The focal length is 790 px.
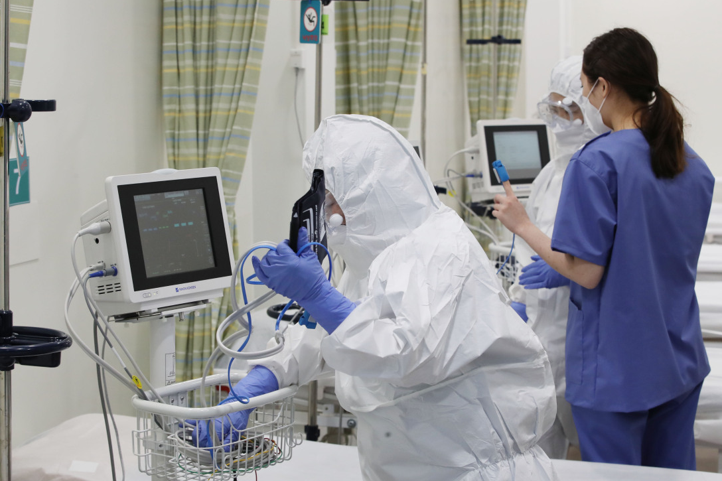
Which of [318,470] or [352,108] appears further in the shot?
[352,108]

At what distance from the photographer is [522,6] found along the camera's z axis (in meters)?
5.42

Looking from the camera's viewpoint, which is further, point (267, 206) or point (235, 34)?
point (267, 206)

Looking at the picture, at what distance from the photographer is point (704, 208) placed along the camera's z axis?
2159 millimetres

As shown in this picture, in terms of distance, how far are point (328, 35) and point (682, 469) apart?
2615 millimetres

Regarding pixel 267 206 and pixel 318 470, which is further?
pixel 267 206

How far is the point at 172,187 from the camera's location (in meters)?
1.67

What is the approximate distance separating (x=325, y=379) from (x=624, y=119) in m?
1.40

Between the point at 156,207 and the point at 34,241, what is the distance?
941 millimetres

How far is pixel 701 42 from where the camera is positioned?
668cm

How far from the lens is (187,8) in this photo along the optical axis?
2.96 meters

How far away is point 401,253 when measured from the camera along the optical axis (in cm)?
145

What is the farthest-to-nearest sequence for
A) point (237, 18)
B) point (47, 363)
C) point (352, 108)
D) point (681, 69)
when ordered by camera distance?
point (681, 69) → point (352, 108) → point (237, 18) → point (47, 363)

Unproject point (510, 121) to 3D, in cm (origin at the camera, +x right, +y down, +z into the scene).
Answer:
(79, -63, 416)

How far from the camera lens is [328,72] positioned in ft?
12.8

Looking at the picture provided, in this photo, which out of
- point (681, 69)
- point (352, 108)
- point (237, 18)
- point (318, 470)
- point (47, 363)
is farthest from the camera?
point (681, 69)

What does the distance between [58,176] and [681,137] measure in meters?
1.87

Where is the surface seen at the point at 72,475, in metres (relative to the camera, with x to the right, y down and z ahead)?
(-0.76, 0.62, 2.06)

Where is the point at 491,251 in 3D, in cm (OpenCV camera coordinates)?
(69, 6, 419)

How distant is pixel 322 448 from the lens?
2.39 m

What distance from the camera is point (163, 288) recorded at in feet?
5.29

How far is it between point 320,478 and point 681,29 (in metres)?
5.93

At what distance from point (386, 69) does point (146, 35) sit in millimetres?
1097
